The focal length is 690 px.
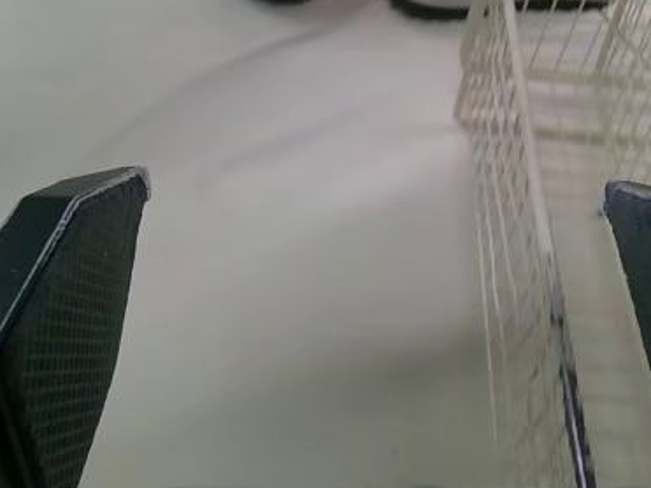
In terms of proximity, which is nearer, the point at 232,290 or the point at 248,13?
the point at 232,290

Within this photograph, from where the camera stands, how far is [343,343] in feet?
0.816

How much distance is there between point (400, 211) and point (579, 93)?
120 millimetres

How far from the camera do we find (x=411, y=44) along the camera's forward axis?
0.361m

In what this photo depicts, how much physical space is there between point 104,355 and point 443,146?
249 mm

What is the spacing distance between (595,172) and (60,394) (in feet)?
0.900

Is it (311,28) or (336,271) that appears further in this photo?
(311,28)

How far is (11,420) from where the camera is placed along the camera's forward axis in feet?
0.206

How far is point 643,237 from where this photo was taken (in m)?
0.090

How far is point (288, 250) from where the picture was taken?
0.901ft

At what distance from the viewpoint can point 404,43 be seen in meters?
0.362

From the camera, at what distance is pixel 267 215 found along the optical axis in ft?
0.939

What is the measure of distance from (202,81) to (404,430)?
0.203m

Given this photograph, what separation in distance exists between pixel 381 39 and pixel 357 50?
1.7 centimetres

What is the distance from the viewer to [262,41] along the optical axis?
1.193ft

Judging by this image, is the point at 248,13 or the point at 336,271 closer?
the point at 336,271

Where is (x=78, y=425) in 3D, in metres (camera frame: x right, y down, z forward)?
(-0.027, 0.019, 0.076)

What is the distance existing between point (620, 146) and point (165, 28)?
0.804ft

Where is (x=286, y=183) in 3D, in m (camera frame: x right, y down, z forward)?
(-0.017, -0.027, 0.298)

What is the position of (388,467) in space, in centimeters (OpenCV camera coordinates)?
(2.0, 7.0, 22.1)

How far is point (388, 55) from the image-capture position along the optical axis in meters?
0.355
